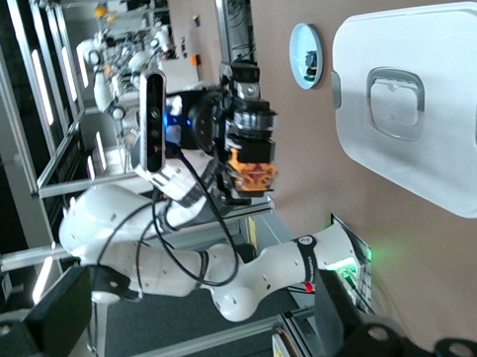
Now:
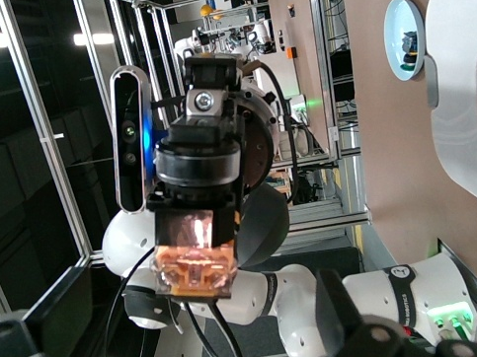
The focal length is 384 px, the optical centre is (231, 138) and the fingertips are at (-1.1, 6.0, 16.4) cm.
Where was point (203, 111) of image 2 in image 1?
[250, 95]
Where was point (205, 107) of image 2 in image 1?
[251, 92]
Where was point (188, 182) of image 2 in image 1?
[253, 128]
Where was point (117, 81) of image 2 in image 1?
[148, 80]
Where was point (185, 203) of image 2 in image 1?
[249, 141]
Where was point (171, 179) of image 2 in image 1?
[245, 128]
